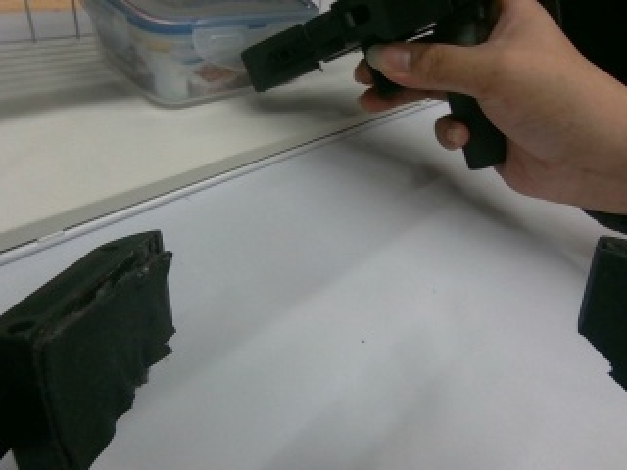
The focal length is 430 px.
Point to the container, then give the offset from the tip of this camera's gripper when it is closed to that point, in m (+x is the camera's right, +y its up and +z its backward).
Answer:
[185, 46], offset (-0.085, 0.111, -0.122)

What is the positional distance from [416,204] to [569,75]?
0.102 meters

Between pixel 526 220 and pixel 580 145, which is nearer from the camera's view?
pixel 580 145

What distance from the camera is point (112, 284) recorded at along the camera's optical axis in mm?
74

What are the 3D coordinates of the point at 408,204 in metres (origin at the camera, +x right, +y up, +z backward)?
(0.057, 0.018, -0.251)

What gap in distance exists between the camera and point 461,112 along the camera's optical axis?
0.225m

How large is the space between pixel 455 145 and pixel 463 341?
0.351 feet

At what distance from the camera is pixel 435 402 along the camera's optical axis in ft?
0.528

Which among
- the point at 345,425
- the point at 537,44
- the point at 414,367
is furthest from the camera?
the point at 537,44

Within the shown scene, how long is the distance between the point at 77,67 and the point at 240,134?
11.0cm

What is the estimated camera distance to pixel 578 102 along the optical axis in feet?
0.594

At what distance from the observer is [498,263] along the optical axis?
8.95 inches

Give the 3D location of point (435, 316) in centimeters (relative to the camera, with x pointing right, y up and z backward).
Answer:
(5.6, -3.7, -19.2)

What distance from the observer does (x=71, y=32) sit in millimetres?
292

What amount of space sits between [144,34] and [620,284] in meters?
0.236

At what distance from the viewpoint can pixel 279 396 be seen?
152mm

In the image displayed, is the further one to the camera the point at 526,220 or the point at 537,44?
the point at 526,220

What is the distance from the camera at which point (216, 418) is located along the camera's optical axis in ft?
0.469
